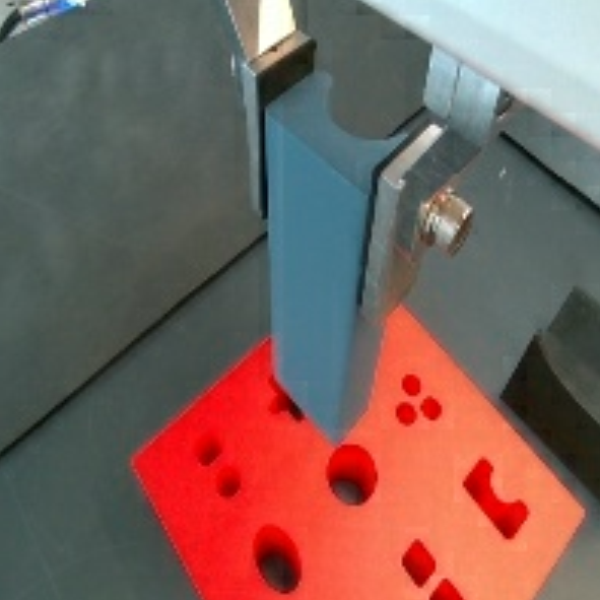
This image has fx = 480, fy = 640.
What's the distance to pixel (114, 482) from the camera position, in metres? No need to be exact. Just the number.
0.37
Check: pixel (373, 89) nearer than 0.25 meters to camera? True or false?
False.
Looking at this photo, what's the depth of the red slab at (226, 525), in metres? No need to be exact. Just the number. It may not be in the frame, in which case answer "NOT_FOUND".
0.31
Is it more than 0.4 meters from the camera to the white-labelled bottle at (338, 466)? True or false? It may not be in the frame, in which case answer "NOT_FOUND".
NOT_FOUND
